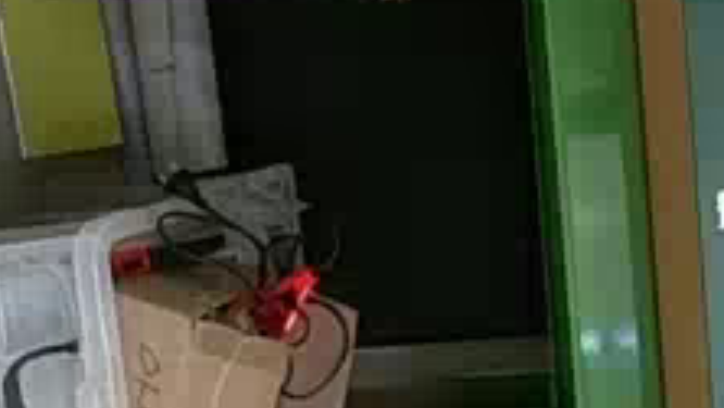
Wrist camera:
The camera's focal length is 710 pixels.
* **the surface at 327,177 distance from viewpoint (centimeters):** 133
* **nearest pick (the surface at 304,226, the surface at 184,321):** surface at 184,321
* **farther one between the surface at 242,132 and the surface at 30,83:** surface at 242,132
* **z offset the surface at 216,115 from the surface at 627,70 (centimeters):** 85
